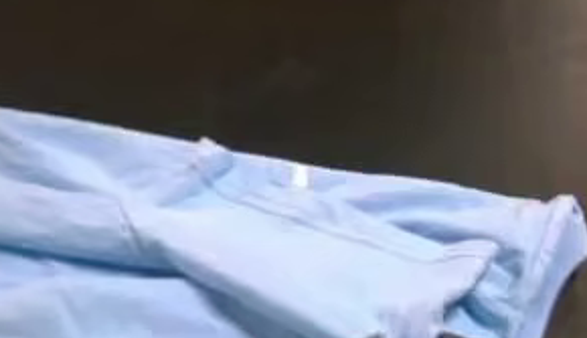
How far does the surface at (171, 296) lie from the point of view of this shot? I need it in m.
0.284 m
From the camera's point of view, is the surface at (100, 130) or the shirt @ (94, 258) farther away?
the surface at (100, 130)
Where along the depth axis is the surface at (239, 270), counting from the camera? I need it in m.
0.275 m
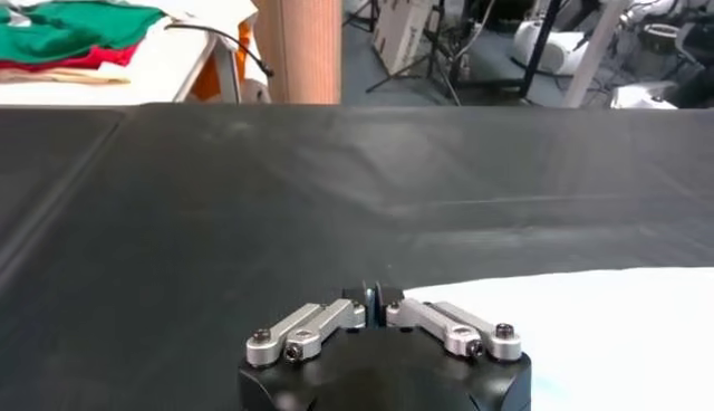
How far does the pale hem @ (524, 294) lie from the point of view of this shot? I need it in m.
0.233 m
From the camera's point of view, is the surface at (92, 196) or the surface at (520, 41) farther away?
the surface at (520, 41)
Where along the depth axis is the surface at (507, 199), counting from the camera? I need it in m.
0.302 m
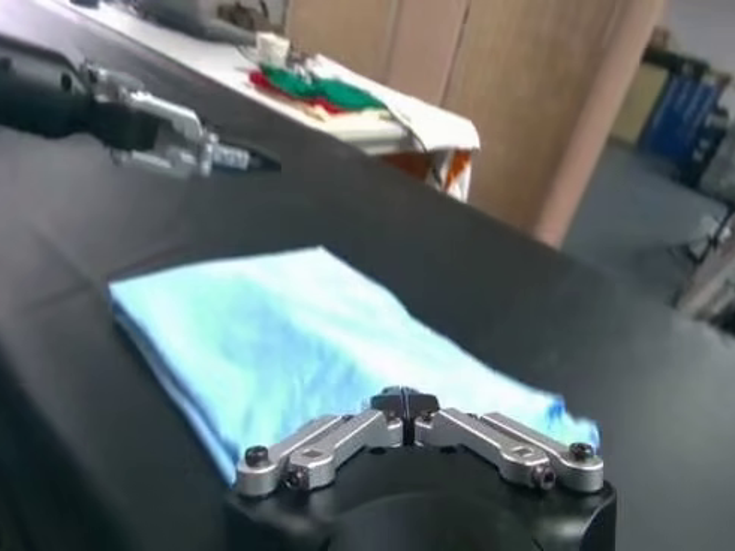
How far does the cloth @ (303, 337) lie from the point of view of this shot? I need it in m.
0.327 m
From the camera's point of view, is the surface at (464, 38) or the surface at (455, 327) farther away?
the surface at (464, 38)
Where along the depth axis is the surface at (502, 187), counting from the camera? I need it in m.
2.016 m
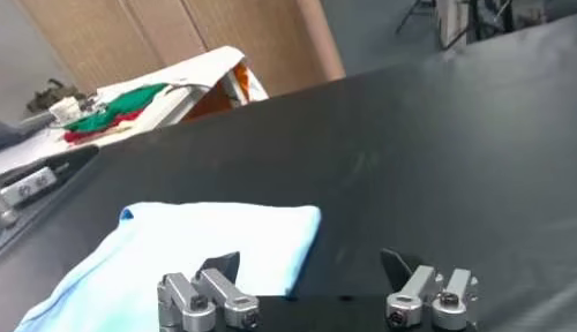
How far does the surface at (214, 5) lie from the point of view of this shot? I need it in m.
1.810 m
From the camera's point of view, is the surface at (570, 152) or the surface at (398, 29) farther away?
the surface at (398, 29)
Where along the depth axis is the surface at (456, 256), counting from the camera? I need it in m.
0.271 m
